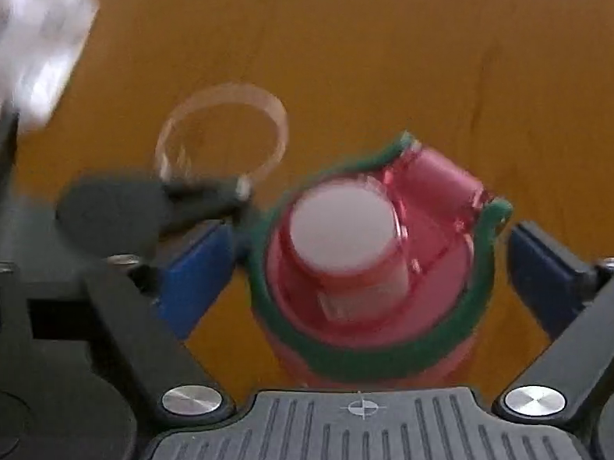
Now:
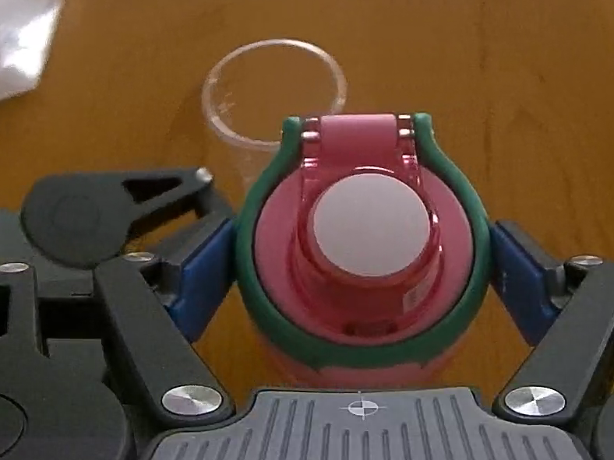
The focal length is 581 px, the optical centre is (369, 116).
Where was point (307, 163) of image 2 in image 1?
moved
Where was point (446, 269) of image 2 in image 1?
moved
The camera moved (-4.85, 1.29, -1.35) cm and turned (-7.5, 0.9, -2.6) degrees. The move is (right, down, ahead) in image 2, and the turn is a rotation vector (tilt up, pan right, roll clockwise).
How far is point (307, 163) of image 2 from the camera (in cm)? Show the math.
Match in image 1: it moved, so can't triangulate
Depth by eye: about 13.2 cm
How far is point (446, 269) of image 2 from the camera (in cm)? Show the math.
Match in image 1: it moved, so can't triangulate
Depth by eye: about 12.2 cm
